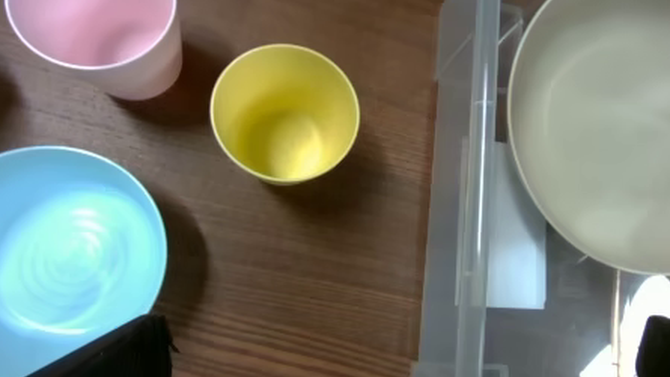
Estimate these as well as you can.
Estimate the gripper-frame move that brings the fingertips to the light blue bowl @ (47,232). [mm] Left 214 mm; down 90 mm; forward 170 mm.
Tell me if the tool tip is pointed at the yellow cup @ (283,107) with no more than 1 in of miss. No.
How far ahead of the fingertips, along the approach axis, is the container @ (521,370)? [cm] 15.3 cm.
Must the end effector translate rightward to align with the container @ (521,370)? Yes.
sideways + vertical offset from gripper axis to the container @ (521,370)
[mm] Right 73 mm; down 183 mm.
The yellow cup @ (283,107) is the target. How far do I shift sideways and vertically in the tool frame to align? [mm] Left 83 mm; down 37 mm.
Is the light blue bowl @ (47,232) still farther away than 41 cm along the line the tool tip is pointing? No.
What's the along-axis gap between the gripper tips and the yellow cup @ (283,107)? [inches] 9.5 in.
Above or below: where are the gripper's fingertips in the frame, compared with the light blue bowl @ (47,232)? Below.
